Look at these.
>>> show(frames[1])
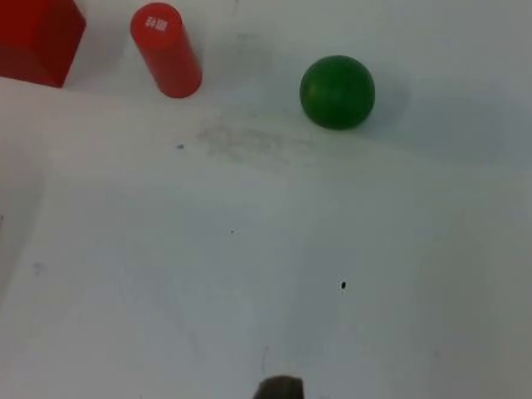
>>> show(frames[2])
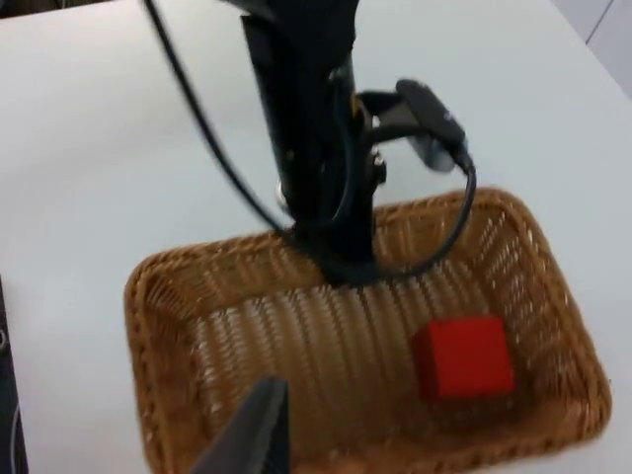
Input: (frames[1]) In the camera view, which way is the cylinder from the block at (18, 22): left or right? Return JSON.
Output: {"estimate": "right"}
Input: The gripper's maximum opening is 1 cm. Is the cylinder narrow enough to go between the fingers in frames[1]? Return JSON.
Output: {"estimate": false}
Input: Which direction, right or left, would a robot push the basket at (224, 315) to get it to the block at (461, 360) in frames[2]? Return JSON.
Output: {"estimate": "right"}
